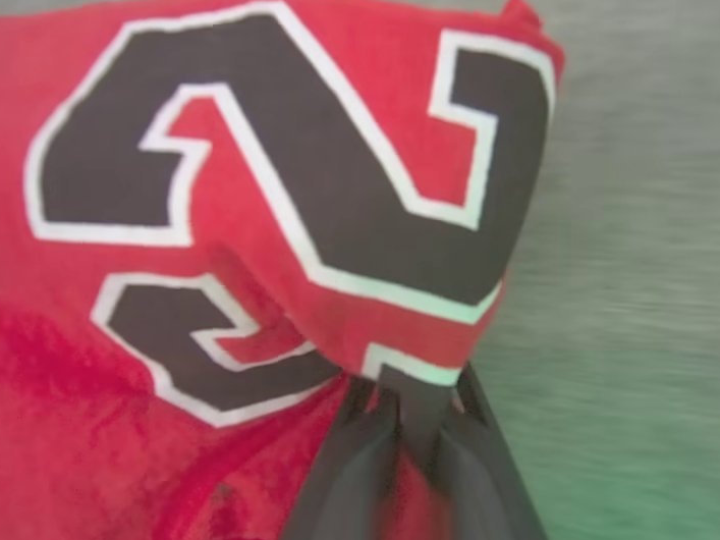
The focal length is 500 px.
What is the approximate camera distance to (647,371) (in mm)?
95

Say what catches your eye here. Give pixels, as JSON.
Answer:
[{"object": "cloth", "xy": [409, 397]}]

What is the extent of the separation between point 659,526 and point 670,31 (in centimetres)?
10.7

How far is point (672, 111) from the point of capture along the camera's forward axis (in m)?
0.10

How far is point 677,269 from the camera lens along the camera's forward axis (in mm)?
97

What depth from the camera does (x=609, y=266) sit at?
0.10m

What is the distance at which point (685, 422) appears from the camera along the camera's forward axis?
91mm

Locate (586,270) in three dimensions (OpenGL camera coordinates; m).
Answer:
(0.048, 0.000, -0.102)

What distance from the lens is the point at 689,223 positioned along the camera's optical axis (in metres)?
0.10

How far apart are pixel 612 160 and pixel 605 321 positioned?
3.6 cm

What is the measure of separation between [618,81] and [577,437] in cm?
7.9

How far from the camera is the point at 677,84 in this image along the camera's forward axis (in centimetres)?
10.5

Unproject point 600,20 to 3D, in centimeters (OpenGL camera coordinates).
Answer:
(5.7, 6.0, -11.3)

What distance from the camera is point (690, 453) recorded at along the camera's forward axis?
9.0 centimetres
